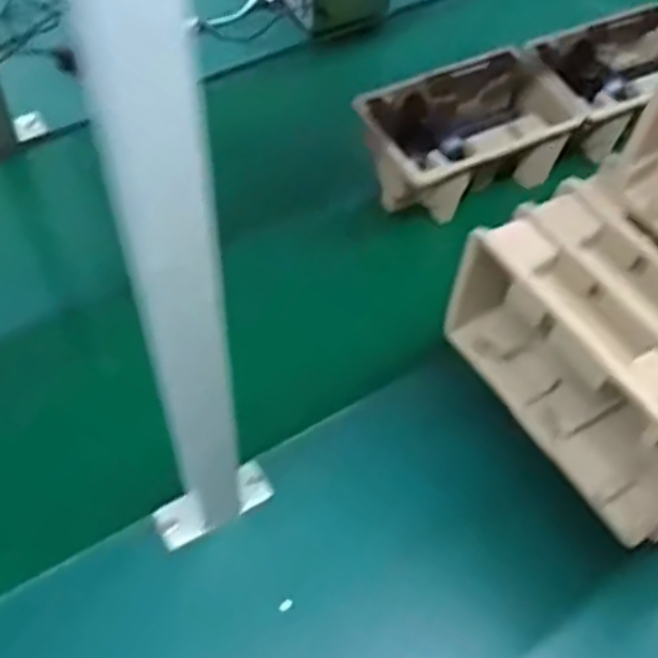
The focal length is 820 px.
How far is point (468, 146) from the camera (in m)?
0.90
